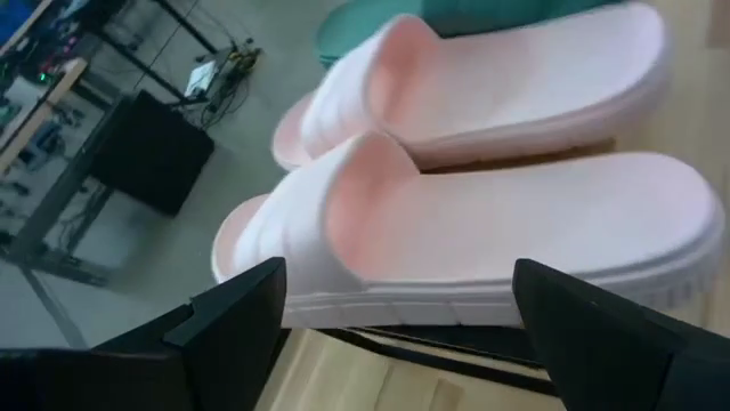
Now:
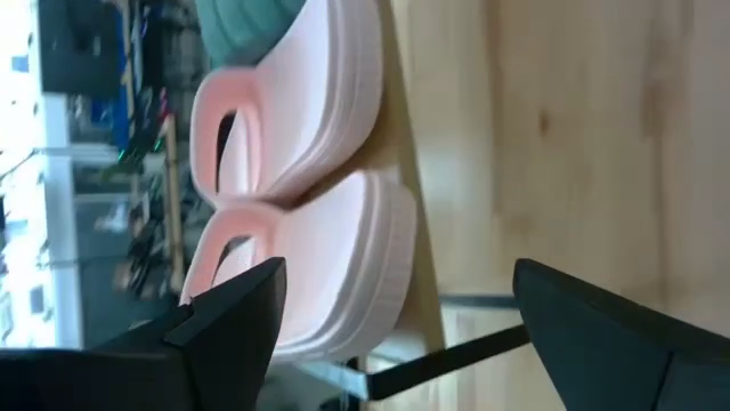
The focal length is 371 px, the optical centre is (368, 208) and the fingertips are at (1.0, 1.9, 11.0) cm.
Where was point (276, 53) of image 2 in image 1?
[494, 37]
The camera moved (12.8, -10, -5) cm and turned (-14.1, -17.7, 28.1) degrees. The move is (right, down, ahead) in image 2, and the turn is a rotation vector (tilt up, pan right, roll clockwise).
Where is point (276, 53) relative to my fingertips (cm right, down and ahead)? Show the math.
Same point in image 1: (494, 37)
Lens distortion: small
Without the rotation = (494, 37) rotated by (14.1, 17.7, -28.1) degrees = (513, -217)
Parallax in y = -217 - 53 = -270 px
Pixels from centre = -217 - 208 = -425 px
Depth = (focal length * move down - pixels from centre * move ahead) / parallax = (371 * (-10) - (-425) * (-5)) / (-270) = (-3710 - 2125) / (-270) = -5835 / (-270) = 21.6 cm
Right of the camera = (x - centre x) * depth / focal length = (276 - 368) * 21.6 / 371 = -5.4 cm
Down from the camera = (y - centre y) * depth / focal length = (53 - 208) * 21.6 / 371 = -9.0 cm
From the fingertips = (right, down, depth) - fingertips = (-5.4, -9.0, 21.6) - (1.0, 1.9, 11.0) = (-6.4, -10.9, 10.6) cm
Is that point where the fingertips would close? no
